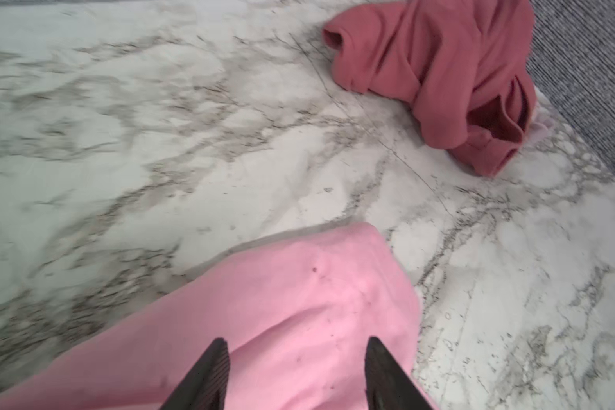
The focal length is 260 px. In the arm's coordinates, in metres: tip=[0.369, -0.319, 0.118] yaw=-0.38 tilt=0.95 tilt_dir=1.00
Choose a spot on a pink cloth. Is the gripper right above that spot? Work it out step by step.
Pink cloth: at (274, 307)
Where the gripper would land: (257, 348)
Offset right in the picture: about 0.012 m
Offset up in the picture: about 0.025 m
Picture right, in the arm's axes = (cos(yaw), sin(yaw)) = (cos(-0.38), sin(-0.38)) = (0.929, -0.371)
Picture up, in the arm's axes = (-sin(yaw), cos(yaw)) = (0.371, 0.929)
Move = offset right * picture right + offset up * picture up = 0.012 * (0.929, -0.371) + 0.025 * (0.371, 0.929) = (0.020, 0.019) m
Goal = tip + move = (0.369, -0.319) + (0.020, 0.019) = (0.389, -0.300) m
Distance to move = sqrt(0.020^2 + 0.019^2) = 0.028 m
Lined up (within 0.02 m)? 0.028 >= 0.02, so no
